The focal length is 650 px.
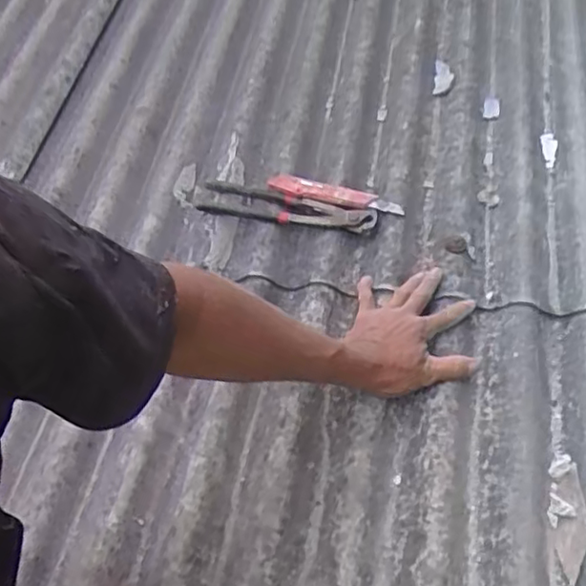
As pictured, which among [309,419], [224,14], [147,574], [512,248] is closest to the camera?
[147,574]

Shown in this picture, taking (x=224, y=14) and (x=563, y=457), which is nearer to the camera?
(x=563, y=457)

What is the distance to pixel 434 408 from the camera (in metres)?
0.655

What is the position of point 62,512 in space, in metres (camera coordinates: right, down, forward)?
(-0.224, 0.213, 0.639)

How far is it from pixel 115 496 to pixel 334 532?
0.212 metres

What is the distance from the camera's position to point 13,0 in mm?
1098

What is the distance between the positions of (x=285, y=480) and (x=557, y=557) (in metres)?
0.252

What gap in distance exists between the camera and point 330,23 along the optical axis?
1.000 m

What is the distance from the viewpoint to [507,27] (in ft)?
3.250

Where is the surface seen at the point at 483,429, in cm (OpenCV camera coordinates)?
(19.2, 13.8, 65.8)

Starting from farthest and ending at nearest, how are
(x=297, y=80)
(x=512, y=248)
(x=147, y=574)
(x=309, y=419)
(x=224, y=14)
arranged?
1. (x=224, y=14)
2. (x=297, y=80)
3. (x=512, y=248)
4. (x=309, y=419)
5. (x=147, y=574)

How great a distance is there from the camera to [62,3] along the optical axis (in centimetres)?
108.5

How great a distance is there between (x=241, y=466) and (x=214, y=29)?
2.325 ft

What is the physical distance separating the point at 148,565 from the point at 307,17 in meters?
0.801

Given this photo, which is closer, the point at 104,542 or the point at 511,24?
the point at 104,542

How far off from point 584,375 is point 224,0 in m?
0.792

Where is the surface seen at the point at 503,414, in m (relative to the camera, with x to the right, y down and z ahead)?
(0.211, 0.122, 0.653)

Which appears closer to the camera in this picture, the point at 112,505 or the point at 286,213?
the point at 112,505

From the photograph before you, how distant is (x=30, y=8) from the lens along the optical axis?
109.2cm

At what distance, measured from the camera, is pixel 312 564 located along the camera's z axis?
59.0cm

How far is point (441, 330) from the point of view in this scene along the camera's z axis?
693 mm

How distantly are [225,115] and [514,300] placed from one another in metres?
0.470

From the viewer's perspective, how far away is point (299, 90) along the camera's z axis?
92.8cm
